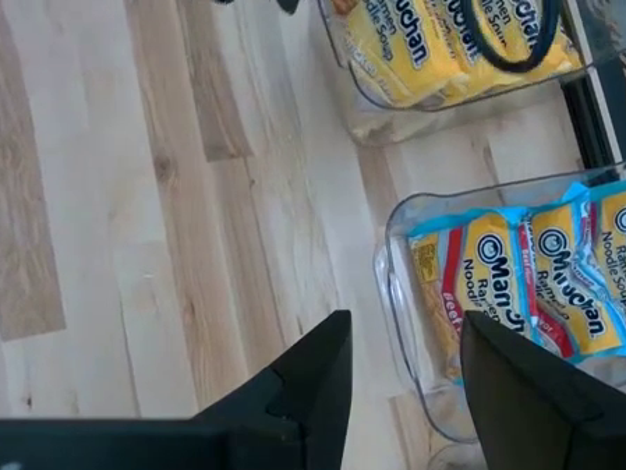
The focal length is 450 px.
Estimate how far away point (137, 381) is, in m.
0.360
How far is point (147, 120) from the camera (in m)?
0.388
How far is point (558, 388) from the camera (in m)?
0.067
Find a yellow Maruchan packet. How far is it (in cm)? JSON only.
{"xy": [405, 63], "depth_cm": 34.1}
